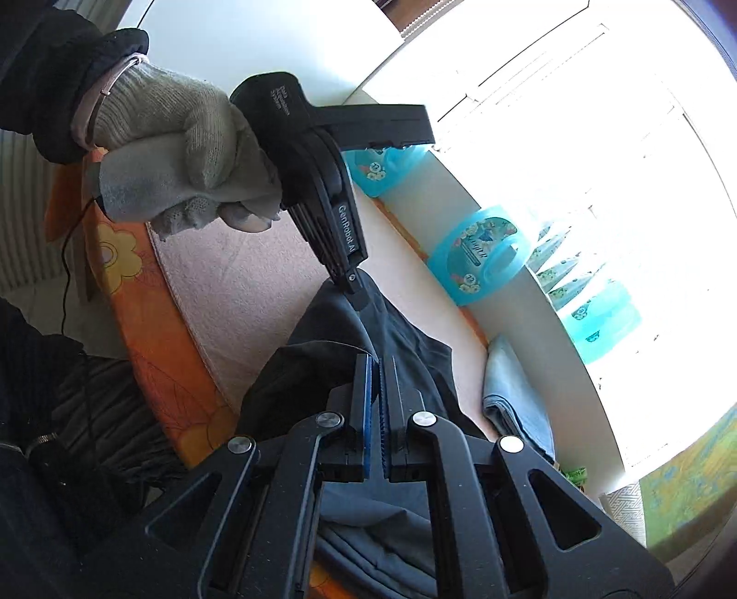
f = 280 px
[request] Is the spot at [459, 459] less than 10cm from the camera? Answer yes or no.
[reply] Yes
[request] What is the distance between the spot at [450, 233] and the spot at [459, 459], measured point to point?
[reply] They're about 0.610m apart.
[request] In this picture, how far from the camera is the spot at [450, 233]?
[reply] Close to 0.620m.
